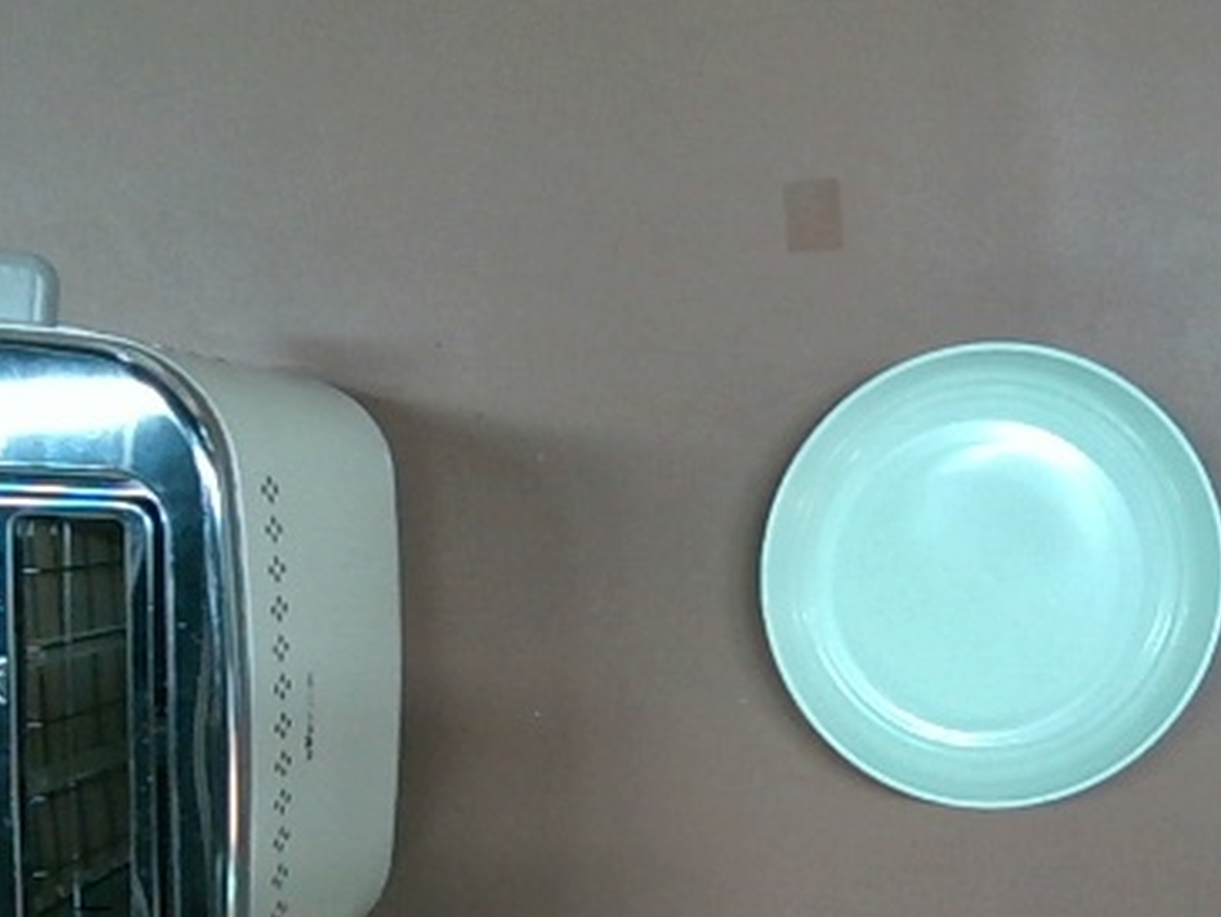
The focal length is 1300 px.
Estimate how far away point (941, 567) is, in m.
0.567
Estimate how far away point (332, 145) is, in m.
0.553
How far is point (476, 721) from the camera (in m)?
0.583
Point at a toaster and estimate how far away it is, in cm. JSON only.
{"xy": [162, 523], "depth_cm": 39.5}
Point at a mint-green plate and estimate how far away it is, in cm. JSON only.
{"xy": [995, 557], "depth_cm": 56.7}
